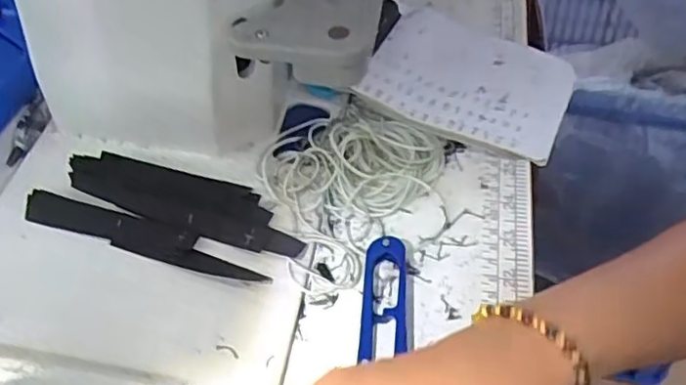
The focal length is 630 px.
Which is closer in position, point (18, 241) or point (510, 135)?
point (18, 241)

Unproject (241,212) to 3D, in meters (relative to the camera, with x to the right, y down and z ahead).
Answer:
(-0.056, 0.011, 0.350)

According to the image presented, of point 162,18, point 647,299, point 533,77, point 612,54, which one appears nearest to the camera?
point 647,299

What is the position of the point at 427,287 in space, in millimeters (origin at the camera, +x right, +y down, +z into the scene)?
(44, 50, 327)

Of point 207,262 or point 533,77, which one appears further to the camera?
point 533,77

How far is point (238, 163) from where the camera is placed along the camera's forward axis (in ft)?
1.249

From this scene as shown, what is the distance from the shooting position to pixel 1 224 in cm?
34.4

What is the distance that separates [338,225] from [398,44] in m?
0.147

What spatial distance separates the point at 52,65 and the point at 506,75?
0.281 meters

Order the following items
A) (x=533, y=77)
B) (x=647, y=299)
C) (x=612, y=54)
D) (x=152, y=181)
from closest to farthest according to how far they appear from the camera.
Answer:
(x=647, y=299) < (x=152, y=181) < (x=533, y=77) < (x=612, y=54)

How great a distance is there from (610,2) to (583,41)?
0.093 meters

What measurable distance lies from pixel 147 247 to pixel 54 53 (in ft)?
0.393

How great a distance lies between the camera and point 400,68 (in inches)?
16.43

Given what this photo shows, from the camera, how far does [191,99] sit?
0.358 metres

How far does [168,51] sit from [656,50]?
0.780 m

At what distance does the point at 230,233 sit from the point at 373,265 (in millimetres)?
80

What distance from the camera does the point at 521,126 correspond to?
391 millimetres

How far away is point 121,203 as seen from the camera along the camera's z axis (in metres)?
0.351

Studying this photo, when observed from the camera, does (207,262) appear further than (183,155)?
No

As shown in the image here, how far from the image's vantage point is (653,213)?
69.5 cm

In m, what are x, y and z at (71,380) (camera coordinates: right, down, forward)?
(-0.122, 0.084, 0.282)

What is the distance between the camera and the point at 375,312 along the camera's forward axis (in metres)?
0.320

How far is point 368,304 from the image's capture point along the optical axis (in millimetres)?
324
